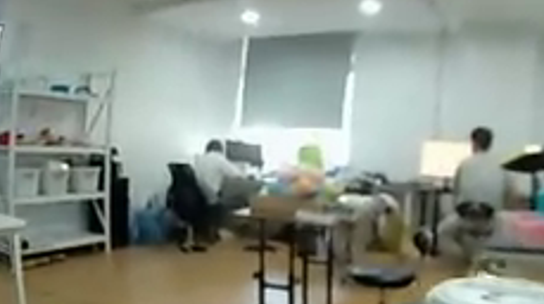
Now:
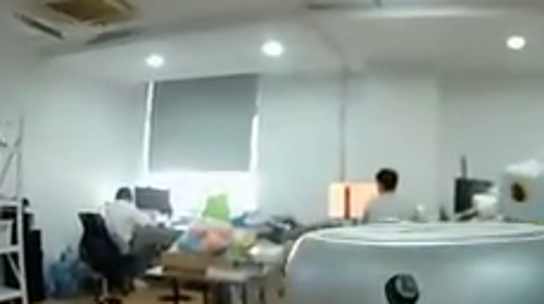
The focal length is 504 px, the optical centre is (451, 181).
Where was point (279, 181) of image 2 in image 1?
[372, 139]
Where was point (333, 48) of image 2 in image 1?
[431, 7]
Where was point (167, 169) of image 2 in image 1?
[259, 124]
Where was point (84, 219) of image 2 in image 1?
[173, 169]
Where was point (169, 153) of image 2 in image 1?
[263, 108]
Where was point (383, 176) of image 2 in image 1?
[478, 135]
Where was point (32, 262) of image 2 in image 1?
[117, 209]
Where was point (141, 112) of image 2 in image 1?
[235, 68]
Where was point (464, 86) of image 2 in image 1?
out of view
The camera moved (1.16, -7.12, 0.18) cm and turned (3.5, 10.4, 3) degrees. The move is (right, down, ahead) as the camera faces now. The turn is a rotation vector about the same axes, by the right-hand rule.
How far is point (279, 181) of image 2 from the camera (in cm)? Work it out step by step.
In image 1: (372, 139)
Lens distortion: too large to triangulate
Depth ≈ 483.2 cm
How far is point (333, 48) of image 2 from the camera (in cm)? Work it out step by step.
In image 1: (431, 7)
Lens distortion: too large to triangulate
Depth ≈ 456.2 cm
